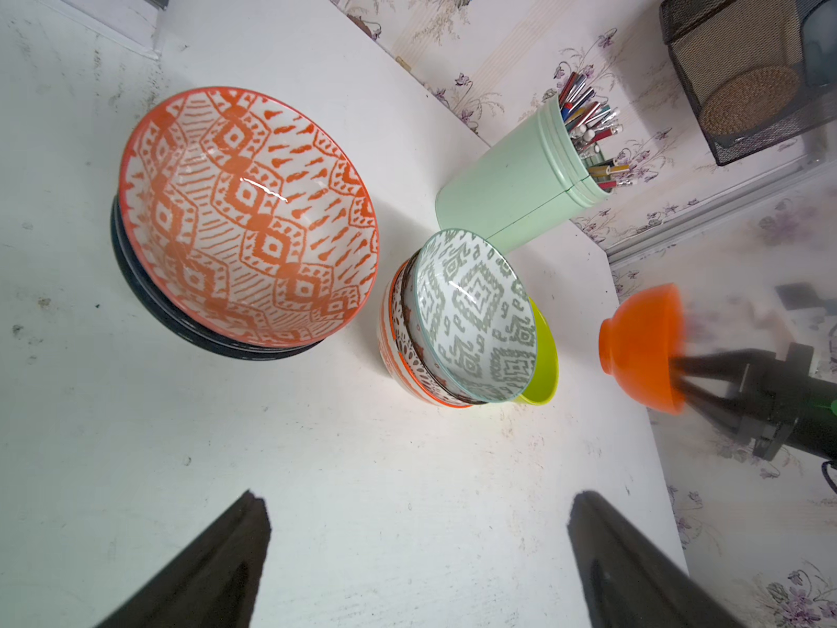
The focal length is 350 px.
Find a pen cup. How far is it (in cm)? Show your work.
Location: (528, 186)
Edge pixels: (439, 225), (575, 150)
Size in pixels = sqrt((575 - 439)**2 + (225 - 150)**2) = 155 px
Real size ~ 15.3 cm
Distance from the camera = focal length * real size / size in pixels = 350 * 15.3 / 155 = 34.5 cm
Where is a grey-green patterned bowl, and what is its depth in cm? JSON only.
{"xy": [472, 302], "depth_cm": 29.9}
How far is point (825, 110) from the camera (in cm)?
47.4
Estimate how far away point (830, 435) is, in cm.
25.9
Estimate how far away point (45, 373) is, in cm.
16.1
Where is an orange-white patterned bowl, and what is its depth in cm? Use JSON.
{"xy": [248, 216], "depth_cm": 20.3}
